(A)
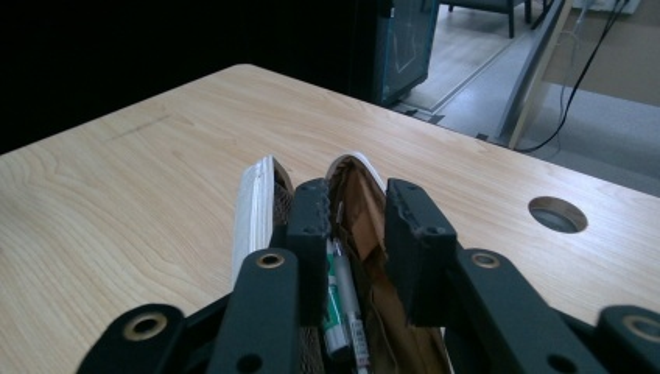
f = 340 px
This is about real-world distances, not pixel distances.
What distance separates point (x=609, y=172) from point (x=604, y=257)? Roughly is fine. roughly 146 cm
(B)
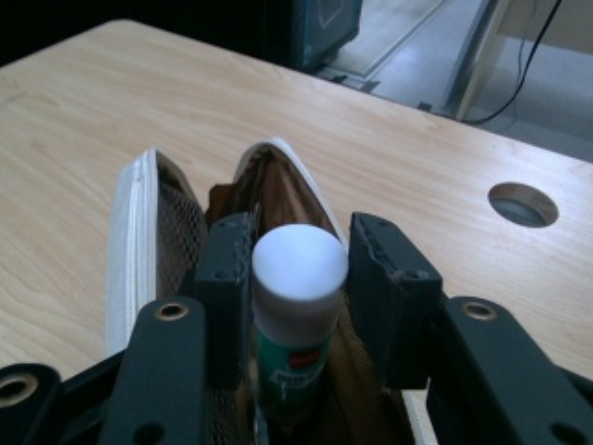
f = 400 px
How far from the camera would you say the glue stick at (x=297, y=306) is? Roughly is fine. roughly 9 cm
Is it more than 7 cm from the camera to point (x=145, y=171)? yes
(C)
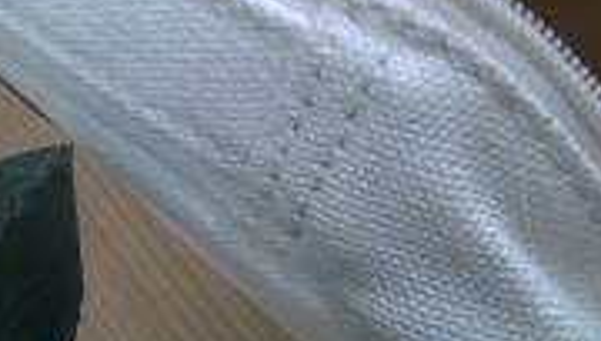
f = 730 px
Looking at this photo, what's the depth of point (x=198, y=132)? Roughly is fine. roughly 8 cm
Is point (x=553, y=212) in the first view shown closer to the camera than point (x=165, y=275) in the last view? no
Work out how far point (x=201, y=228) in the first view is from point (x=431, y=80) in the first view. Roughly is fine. roughly 204 cm
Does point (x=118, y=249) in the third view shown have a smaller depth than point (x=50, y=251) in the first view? yes
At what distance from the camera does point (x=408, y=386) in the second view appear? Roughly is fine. roughly 8 cm
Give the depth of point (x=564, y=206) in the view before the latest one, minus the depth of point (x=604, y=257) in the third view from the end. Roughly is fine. 4 cm
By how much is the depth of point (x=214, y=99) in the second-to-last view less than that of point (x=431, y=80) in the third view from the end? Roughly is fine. 166 cm
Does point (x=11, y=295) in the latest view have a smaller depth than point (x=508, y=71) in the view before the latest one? yes
